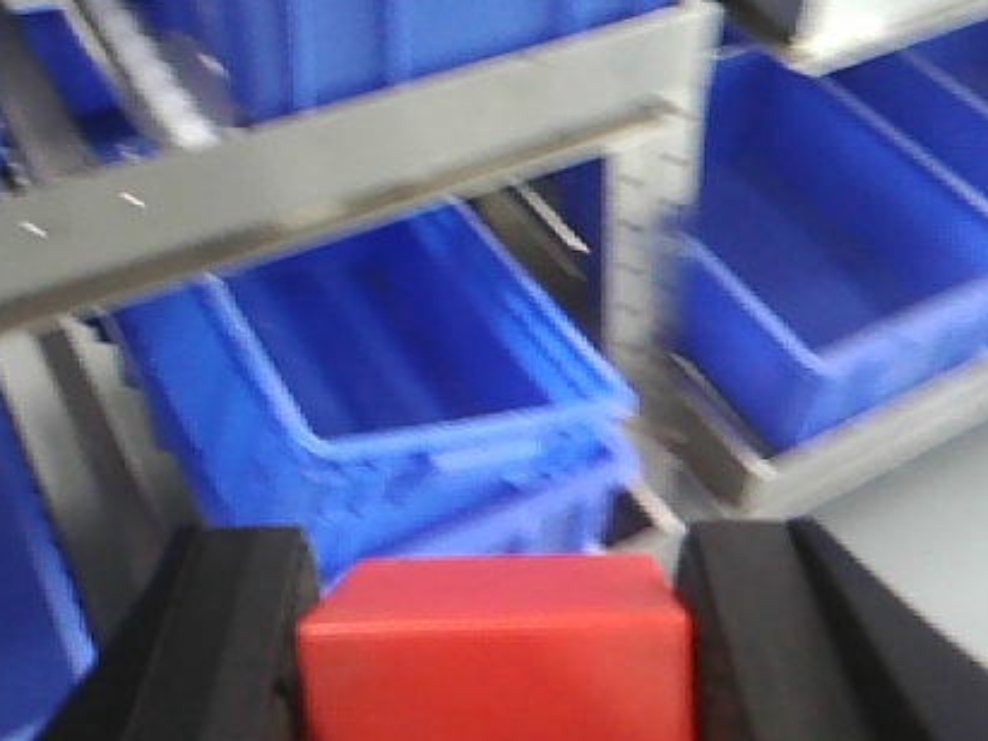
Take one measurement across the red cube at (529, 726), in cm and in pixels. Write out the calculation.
True span ≈ 3.2 cm
Edges: (306, 726), (691, 726)
Apparent span = 691 - 306 = 385 px
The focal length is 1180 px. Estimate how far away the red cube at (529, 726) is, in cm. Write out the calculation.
Distance = focal length * true span / apparent span = 1180 * 3.2 / 385 = 9.8 cm
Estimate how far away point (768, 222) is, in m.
1.559
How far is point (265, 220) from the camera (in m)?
0.820
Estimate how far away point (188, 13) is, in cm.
83.9
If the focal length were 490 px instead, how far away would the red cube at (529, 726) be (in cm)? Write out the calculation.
Distance = focal length * true span / apparent span = 490 * 3.2 / 385 = 4.1 cm
